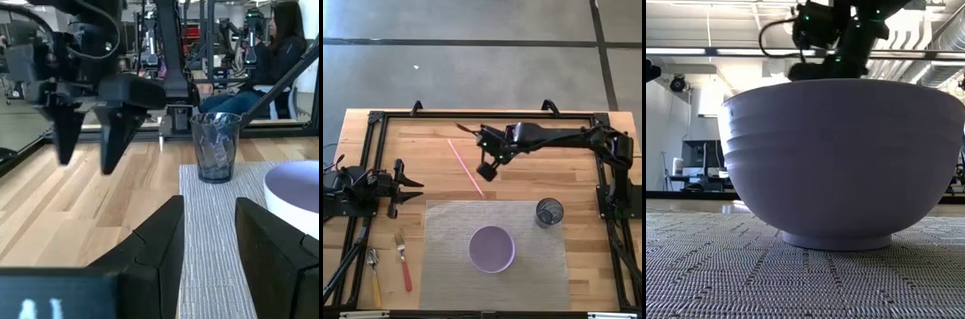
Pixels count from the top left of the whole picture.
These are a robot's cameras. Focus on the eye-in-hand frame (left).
<question>Is pixel <177, 78> nearer than 1000 mm to the camera or not?</question>
<answer>yes</answer>
<question>camera to pixel <23, 221> distance pls
[mm] A rough figure will do.</question>
<answer>around 462 mm</answer>
<question>Please report the distance between the lens and pixel <268, 166>. [mm] A rough figure will do.</question>
<answer>around 604 mm</answer>
<question>Compare the depth of pixel <215, 213> and pixel <304, 57>. Which is farther?</question>
<answer>pixel <304, 57></answer>
<question>Is pixel <294, 138> nearer to the point the photo was taken from than pixel <316, 222>?</question>
<answer>no</answer>
<question>Pixel <316, 222> is how far from pixel <177, 78>? [mm] A rough figure will do.</question>
<answer>around 467 mm</answer>
